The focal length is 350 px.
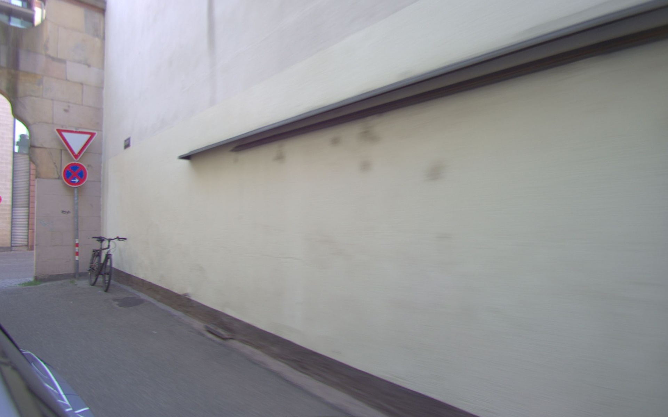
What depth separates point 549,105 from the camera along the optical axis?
1.80m

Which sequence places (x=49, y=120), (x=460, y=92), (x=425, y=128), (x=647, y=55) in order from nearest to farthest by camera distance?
1. (x=647, y=55)
2. (x=460, y=92)
3. (x=425, y=128)
4. (x=49, y=120)

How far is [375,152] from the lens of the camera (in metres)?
2.60

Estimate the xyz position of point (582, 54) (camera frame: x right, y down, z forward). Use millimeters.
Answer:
(1263, -741, 1731)

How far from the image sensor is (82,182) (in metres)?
8.51

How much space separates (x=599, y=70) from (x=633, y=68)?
12 centimetres

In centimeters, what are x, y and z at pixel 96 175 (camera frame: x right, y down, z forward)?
(-669, -89, 1000)

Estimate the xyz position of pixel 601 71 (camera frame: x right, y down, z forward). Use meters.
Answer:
(1.30, -0.63, 1.65)

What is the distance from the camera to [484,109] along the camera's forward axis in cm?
205

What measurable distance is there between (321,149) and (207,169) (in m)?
2.19

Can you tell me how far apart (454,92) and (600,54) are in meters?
0.73

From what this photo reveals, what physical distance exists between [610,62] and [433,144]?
0.95 metres

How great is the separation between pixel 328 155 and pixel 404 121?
782 mm

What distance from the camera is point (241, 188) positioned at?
158 inches

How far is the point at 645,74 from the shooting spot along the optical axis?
5.01 ft

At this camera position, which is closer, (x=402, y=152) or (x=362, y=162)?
(x=402, y=152)

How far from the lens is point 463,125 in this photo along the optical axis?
6.92 feet

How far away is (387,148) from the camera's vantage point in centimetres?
256

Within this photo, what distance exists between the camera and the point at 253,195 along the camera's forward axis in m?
3.83

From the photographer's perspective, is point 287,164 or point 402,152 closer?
point 402,152

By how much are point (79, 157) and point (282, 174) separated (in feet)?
25.5

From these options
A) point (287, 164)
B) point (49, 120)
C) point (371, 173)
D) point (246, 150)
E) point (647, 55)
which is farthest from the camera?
point (49, 120)

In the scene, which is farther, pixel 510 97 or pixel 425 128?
pixel 425 128
